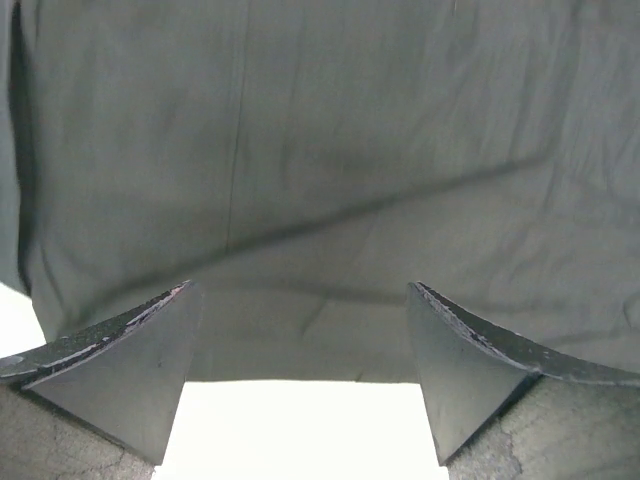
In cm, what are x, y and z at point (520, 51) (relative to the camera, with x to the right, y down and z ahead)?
(12.2, -11.6, 23.3)

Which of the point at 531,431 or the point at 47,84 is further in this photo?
the point at 47,84

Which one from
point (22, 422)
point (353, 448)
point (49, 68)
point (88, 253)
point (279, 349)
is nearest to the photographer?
point (22, 422)

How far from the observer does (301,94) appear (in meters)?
0.221

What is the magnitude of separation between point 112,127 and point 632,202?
0.353 m

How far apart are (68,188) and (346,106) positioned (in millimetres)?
163

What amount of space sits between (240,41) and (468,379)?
0.197 meters

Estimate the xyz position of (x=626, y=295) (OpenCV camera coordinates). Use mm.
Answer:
(252, 42, 317)

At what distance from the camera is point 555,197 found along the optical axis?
0.273 metres

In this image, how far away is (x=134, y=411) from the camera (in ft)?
0.314

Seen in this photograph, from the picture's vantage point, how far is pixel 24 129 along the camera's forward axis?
0.204 metres

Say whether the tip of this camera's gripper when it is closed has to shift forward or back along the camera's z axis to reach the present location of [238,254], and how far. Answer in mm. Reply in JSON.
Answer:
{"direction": "forward", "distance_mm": 98}

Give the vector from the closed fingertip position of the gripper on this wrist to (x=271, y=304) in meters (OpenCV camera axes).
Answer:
(-0.026, 0.023, 0.114)

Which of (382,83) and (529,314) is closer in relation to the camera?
(382,83)

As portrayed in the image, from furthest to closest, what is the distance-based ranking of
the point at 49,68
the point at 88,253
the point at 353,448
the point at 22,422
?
the point at 353,448, the point at 88,253, the point at 49,68, the point at 22,422

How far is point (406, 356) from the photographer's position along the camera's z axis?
0.979 feet

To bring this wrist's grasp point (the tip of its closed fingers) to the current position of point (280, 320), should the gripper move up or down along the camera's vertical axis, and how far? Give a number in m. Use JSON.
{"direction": "down", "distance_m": 0.035}

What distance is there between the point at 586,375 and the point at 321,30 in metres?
0.206

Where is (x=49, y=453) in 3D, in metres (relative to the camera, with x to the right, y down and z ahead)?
(-0.047, 0.036, 0.067)

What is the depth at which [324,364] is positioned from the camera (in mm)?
287

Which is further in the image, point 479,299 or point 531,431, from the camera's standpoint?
point 479,299

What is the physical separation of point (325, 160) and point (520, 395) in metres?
0.188

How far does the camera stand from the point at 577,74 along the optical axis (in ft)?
0.804

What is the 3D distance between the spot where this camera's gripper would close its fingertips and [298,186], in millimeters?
104

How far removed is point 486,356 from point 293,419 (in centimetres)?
25.2

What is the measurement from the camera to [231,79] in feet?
0.699

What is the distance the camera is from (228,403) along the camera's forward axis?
284mm
